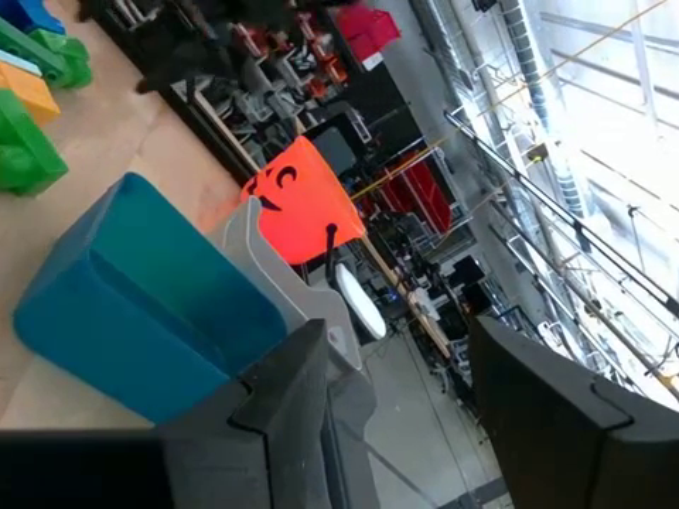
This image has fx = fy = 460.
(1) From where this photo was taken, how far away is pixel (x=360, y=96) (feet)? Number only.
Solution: 11.9
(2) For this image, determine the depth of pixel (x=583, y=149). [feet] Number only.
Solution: 13.3
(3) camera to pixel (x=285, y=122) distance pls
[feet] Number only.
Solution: 7.3
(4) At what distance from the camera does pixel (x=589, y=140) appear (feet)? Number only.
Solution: 13.2
